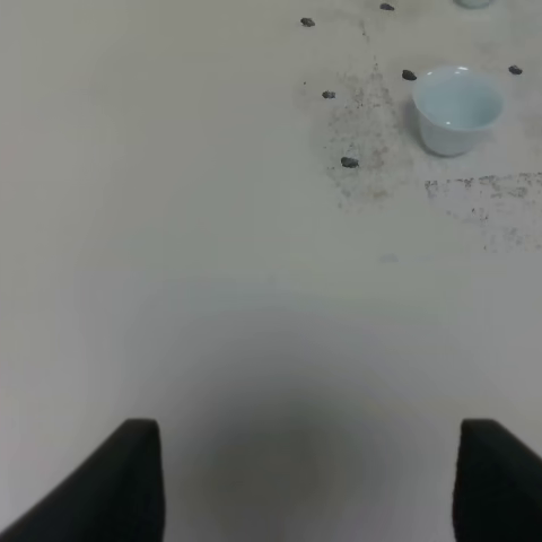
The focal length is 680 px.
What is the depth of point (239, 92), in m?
0.476
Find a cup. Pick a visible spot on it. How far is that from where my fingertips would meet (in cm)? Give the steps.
Where the fingertips would meet: at (315, 442), depth ≈ 12.4 cm
Cup: at (460, 104), depth ≈ 44.3 cm
Ahead = object depth - fingertip depth = 44.3 - 12.4 = 31.9 cm
Right of the fingertips ≈ 10.2 cm
Down from the fingertips ≈ -14.0 cm
Straight-line distance = sqrt(ahead^2 + right^2 + down^2) = sqrt(31.9^2 + 10.2^2 + (-14.0)^2) = 36.3 cm
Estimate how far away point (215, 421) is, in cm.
34.2
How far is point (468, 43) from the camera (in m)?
0.514
